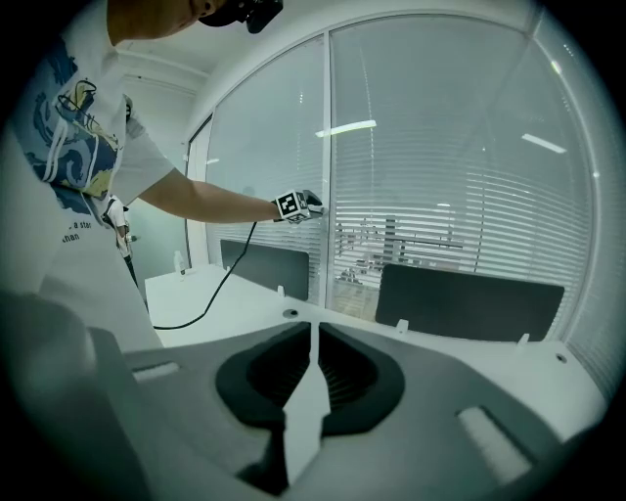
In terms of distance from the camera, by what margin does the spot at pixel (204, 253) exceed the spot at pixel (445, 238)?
The gap is 941 millimetres.
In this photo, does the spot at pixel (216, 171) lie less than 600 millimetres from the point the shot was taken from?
No
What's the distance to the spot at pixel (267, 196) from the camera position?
Close to 771 millimetres.
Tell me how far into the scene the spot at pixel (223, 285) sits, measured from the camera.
About 834 millimetres from the camera.
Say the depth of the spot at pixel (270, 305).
660 millimetres, roughly.
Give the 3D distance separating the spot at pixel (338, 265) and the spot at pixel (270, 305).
373 millimetres
